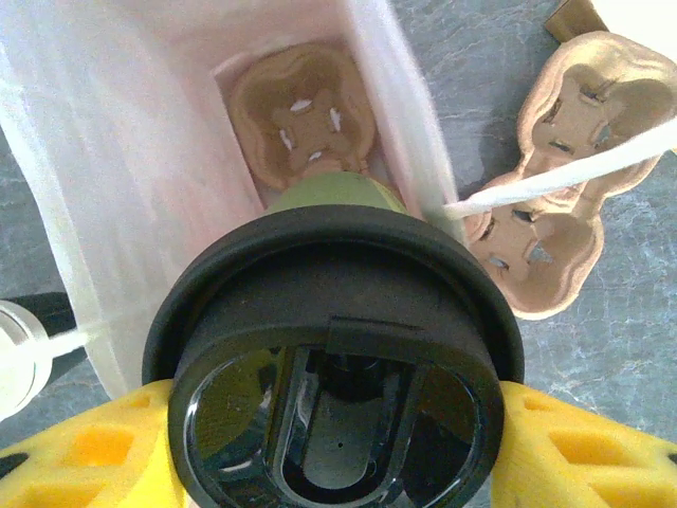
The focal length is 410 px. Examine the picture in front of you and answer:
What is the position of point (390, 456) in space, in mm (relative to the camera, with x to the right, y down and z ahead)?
(10, 42, 84)

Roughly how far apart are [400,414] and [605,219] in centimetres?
36.4

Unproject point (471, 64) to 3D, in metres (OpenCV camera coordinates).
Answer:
(0.111, -0.161, 0.356)

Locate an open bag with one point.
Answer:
(116, 180)

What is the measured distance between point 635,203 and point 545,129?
10.9cm

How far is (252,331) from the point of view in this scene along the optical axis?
0.232 feet

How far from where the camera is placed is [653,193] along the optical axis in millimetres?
359

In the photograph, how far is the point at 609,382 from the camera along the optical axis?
1.241 feet

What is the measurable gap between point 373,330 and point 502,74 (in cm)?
35.6

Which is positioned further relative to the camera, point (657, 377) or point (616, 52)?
point (657, 377)

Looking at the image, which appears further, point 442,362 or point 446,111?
point 446,111

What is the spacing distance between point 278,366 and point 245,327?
1.2 cm

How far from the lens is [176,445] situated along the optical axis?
81 millimetres

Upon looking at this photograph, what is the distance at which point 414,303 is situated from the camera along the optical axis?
0.254ft

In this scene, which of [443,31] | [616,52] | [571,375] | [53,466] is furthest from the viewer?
[571,375]

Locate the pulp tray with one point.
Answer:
[302,116]

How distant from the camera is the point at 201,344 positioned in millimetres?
75

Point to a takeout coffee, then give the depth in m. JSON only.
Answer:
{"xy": [336, 392], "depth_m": 0.082}

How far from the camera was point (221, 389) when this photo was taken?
0.08 m

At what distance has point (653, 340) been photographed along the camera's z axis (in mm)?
372
